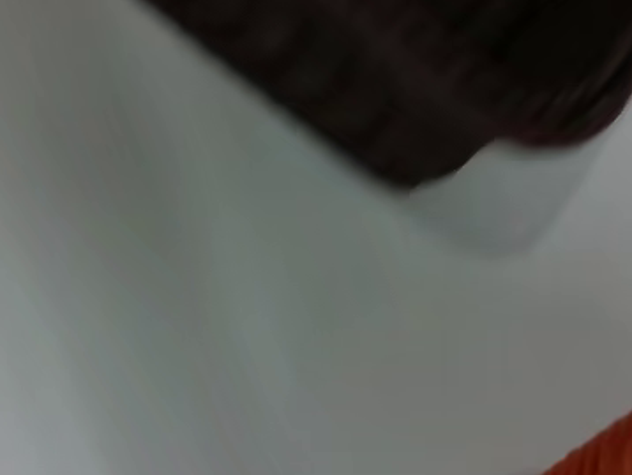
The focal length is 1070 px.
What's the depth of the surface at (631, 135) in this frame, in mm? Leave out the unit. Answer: 411
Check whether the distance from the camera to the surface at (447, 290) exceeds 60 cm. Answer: no
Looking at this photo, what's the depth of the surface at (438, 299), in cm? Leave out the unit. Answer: 36.0
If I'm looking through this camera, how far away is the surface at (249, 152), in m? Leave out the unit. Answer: 0.356
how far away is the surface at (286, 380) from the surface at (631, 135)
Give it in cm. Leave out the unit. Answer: 17.3
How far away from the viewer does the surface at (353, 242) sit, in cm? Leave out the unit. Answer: 35.8
